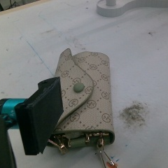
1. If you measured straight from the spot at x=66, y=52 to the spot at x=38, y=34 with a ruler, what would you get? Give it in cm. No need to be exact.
12 centimetres.
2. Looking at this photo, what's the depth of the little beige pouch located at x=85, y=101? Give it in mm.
135 millimetres.
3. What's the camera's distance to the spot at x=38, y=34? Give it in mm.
276 millimetres.
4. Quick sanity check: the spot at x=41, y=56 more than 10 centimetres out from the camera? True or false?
True.
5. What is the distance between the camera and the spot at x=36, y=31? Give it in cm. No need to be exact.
28 centimetres.
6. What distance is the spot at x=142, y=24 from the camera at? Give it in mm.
264 millimetres.
